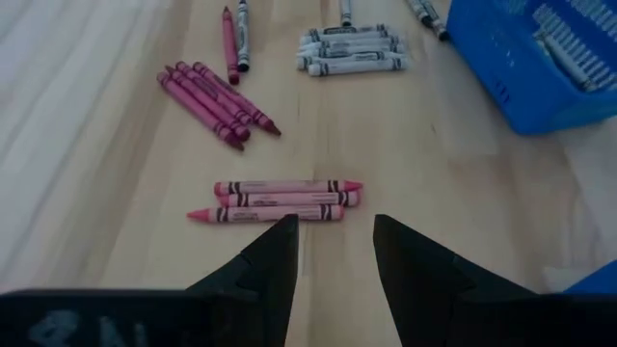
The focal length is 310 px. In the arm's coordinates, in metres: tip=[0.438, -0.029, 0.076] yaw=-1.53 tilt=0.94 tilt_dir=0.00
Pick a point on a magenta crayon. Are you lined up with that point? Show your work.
Magenta crayon: pixel (172, 87)
Going straight down, the gripper lands at: (321, 286)
Offset right in the picture ≈ -0.109 m
Offset up in the picture ≈ 0.135 m
Picture right, in the arm's axes = (cos(yaw), sin(yaw)) = (cos(-1.53), sin(-1.53)) = (0.041, -0.999)
Picture up, in the arm's axes = (-sin(yaw), cos(yaw)) = (0.999, 0.041)
Move = offset right · picture right + offset up · picture up = -0.109 · (0.041, -0.999) + 0.135 · (0.999, 0.041) = (0.130, 0.114) m
Target = tip + move = (0.438, -0.029) + (0.130, 0.114) = (0.568, 0.085) m
Length of the move = √(0.130² + 0.114²) = 0.173 m
Lined up (within 0.02 m)? 0.173 ≥ 0.02, so no
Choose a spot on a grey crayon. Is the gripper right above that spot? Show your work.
Grey crayon: pixel (245, 27)
Going straight down, the gripper lands at: (321, 286)
Offset right in the picture ≈ -0.064 m
Offset up in the picture ≈ 0.207 m
Picture right, in the arm's axes = (cos(yaw), sin(yaw)) = (cos(-1.53), sin(-1.53)) = (0.041, -0.999)
Picture up, in the arm's axes = (-sin(yaw), cos(yaw)) = (0.999, 0.041)
Move = offset right · picture right + offset up · picture up = -0.064 · (0.041, -0.999) + 0.207 · (0.999, 0.041) = (0.204, 0.072) m
Target = tip + move = (0.438, -0.029) + (0.204, 0.072) = (0.642, 0.043) m
Length of the move = √(0.204² + 0.072²) = 0.216 m
Lined up (within 0.02 m)? 0.216 ≥ 0.02, so no
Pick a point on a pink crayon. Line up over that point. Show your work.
Pink crayon: pixel (264, 121)
Going straight down, the gripper lands at: (321, 286)
Offset right in the picture ≈ -0.040 m
Offset up in the picture ≈ 0.106 m
Picture right, in the arm's axes = (cos(yaw), sin(yaw)) = (cos(-1.53), sin(-1.53)) = (0.041, -0.999)
Picture up, in the arm's axes = (-sin(yaw), cos(yaw)) = (0.999, 0.041)
Move = offset right · picture right + offset up · picture up = -0.040 · (0.041, -0.999) + 0.106 · (0.999, 0.041) = (0.104, 0.044) m
Target = tip + move = (0.438, -0.029) + (0.104, 0.044) = (0.542, 0.015) m
Length of the move = √(0.104² + 0.044²) = 0.113 m
Lined up before moving (within 0.02 m)? 0.113 ≥ 0.02, so no
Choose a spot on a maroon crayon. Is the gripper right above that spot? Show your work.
Maroon crayon: pixel (208, 102)
Going straight down, the gripper lands at: (321, 286)
Offset right in the picture ≈ -0.080 m
Offset up in the picture ≈ 0.120 m
Picture right, in the arm's axes = (cos(yaw), sin(yaw)) = (cos(-1.53), sin(-1.53)) = (0.041, -0.999)
Picture up, in the arm's axes = (-sin(yaw), cos(yaw)) = (0.999, 0.041)
Move = offset right · picture right + offset up · picture up = -0.080 · (0.041, -0.999) + 0.120 · (0.999, 0.041) = (0.117, 0.085) m
Target = tip + move = (0.438, -0.029) + (0.117, 0.085) = (0.555, 0.056) m
Length of the move = √(0.117² + 0.085²) = 0.145 m
Lined up (within 0.02 m)? 0.145 ≥ 0.02, so no
